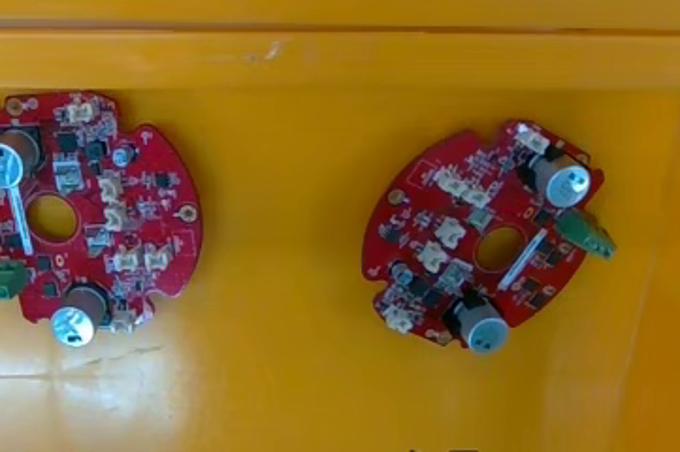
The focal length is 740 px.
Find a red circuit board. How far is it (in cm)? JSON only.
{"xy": [488, 187], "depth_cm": 25.9}
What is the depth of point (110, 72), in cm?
19.0
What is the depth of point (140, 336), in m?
0.289
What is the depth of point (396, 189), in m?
0.256
